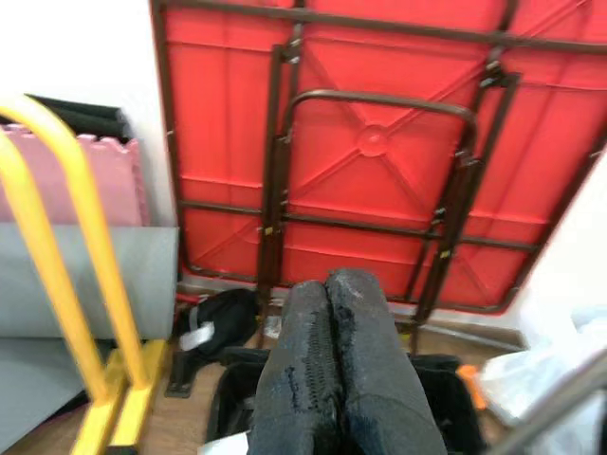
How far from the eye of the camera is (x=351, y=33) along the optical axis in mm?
648

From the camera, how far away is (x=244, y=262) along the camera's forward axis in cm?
96.1

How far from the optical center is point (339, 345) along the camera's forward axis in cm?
7.3

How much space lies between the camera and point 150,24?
0.658 meters

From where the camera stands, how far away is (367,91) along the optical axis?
70.2 cm

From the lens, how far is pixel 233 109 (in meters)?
0.744

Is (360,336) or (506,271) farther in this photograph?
(506,271)

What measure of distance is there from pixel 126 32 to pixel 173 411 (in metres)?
0.834

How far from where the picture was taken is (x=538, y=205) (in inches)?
32.04

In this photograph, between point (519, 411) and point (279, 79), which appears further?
point (519, 411)

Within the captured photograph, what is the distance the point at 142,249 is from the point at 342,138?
47.8 centimetres

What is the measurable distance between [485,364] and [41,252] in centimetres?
99.1

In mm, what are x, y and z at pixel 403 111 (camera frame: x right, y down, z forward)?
(174, -217, 713)

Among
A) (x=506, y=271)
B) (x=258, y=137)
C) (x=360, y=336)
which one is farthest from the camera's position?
(x=506, y=271)

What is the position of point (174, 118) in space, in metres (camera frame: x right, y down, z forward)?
(-0.270, -0.217, 0.761)

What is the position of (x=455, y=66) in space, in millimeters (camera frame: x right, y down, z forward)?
(254, -281, 665)

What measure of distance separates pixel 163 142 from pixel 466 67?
63.5 centimetres

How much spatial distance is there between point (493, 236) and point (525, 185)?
0.442ft

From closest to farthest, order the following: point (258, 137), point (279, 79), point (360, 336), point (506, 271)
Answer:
point (360, 336)
point (279, 79)
point (258, 137)
point (506, 271)

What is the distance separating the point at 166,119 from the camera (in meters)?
0.753

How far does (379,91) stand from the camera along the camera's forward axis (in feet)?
2.298

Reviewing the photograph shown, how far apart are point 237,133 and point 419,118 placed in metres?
0.355

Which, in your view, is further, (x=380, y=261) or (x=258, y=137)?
(x=380, y=261)
